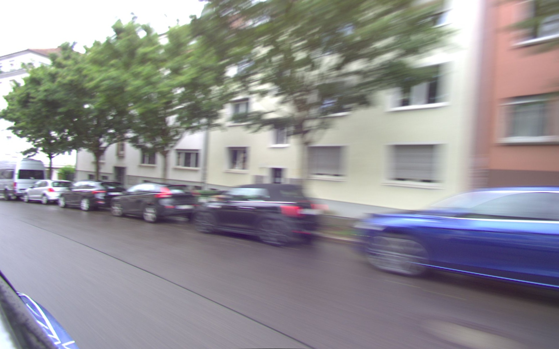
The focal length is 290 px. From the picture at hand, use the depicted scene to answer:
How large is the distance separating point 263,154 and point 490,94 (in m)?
10.0

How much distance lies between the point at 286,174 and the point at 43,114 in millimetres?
14896

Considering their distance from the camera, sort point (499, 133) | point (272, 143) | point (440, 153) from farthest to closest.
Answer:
point (272, 143) → point (440, 153) → point (499, 133)

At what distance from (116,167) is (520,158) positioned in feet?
85.6

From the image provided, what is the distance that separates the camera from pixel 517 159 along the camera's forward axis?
8746mm

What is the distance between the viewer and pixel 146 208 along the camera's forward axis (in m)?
10.2

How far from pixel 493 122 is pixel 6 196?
1071 inches

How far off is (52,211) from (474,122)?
17.8 metres

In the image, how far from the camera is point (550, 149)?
27.0 feet

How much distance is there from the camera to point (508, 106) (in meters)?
9.03

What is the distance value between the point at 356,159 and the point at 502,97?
16.8 ft

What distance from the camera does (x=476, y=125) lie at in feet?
31.2

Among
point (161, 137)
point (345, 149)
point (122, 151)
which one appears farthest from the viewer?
point (122, 151)

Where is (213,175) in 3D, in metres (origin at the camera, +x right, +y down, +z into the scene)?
(-4.00, 0.11, 18.77)

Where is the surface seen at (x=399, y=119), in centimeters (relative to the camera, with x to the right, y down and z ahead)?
(475, -199, 1106)

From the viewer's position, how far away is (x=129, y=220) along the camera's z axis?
34.6 feet

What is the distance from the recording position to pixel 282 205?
6548mm

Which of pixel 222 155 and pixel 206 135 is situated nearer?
pixel 222 155

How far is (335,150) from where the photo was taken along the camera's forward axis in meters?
13.1

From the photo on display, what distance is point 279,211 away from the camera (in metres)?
6.59

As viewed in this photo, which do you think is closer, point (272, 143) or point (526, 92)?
point (526, 92)

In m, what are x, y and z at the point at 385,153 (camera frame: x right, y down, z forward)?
(4.32, -0.77, 11.35)

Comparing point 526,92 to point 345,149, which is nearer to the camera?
point 526,92
